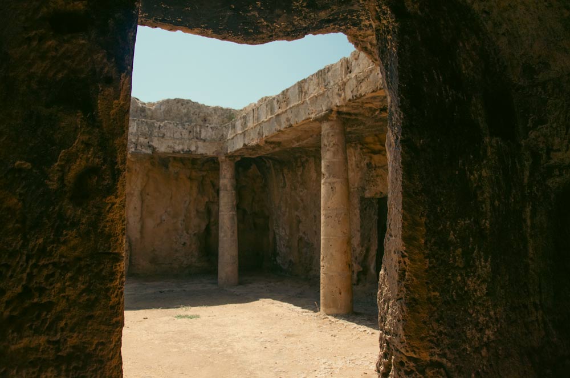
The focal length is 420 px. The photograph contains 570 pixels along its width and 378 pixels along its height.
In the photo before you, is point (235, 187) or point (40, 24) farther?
point (235, 187)

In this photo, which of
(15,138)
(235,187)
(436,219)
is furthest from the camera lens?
(235,187)

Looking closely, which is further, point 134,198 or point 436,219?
point 134,198

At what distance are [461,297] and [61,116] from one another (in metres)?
2.04

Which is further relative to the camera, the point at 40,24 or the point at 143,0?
the point at 143,0

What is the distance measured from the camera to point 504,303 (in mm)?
2244

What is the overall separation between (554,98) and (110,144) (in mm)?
2422

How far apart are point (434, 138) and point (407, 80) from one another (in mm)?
337

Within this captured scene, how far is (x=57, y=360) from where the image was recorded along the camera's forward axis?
1592 mm

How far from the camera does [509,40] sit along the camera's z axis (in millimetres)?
2432

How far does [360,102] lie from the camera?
7074 millimetres

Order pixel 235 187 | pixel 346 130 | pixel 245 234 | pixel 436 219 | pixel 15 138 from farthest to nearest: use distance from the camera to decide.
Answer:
pixel 245 234 > pixel 235 187 > pixel 346 130 > pixel 436 219 > pixel 15 138

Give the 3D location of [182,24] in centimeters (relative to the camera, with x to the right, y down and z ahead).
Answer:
(-87, -139, 355)

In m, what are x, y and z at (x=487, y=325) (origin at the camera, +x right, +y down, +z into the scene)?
(1.05, 0.71, 2.18)

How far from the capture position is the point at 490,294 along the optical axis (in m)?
2.20

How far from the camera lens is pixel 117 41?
186cm

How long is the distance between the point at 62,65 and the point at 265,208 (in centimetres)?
1265

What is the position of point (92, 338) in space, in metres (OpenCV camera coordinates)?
(-0.76, 0.59, 1.66)

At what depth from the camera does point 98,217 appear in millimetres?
1734

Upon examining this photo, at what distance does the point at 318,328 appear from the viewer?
6.96 metres

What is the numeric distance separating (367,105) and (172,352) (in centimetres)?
492

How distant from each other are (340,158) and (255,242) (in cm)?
718

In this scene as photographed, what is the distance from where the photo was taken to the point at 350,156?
411 inches
